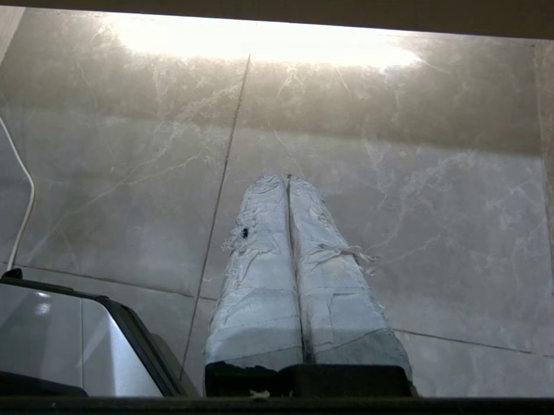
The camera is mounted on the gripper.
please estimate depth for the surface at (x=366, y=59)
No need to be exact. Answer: 77 centimeters
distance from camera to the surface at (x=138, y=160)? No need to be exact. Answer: 71 centimeters
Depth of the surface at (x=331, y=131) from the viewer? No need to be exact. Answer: 72 centimeters
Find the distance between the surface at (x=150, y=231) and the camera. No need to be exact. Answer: 66 centimeters
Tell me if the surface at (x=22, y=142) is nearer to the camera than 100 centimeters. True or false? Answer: true
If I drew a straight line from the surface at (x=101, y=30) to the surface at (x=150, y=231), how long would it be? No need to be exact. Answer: 50 centimeters
